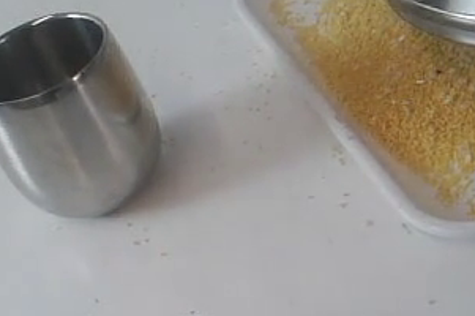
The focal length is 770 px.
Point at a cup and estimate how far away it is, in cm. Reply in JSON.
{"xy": [57, 101], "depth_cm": 31.8}
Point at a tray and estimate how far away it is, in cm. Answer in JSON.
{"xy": [401, 184], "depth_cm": 33.1}
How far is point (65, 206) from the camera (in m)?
0.35
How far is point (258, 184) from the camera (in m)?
0.36
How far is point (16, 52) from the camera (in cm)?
36.4
